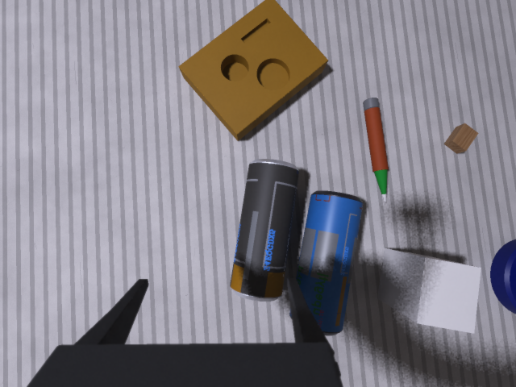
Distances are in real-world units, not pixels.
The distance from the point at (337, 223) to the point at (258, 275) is 8.8 centimetres.
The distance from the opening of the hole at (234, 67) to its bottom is 1.6 centimetres.
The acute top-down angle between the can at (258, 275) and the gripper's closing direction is 81 deg.
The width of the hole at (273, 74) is 3.6 centimetres.
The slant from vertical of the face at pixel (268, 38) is 90 deg.
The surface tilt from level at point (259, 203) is 24 deg.
